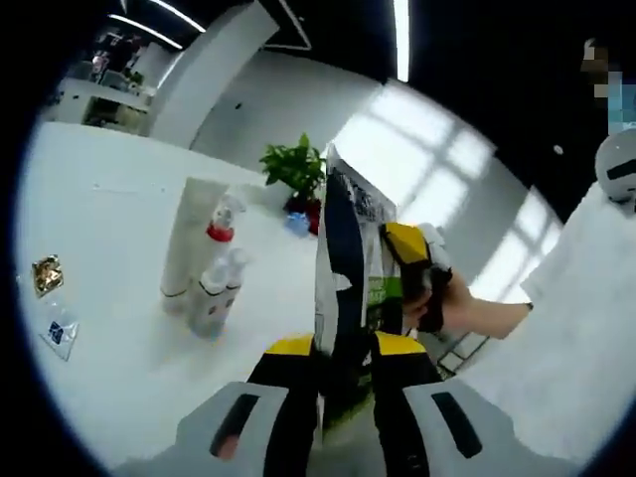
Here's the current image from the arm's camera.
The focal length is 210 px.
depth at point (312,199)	40 inches
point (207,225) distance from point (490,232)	102 inches
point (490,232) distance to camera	77 inches
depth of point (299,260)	26 inches
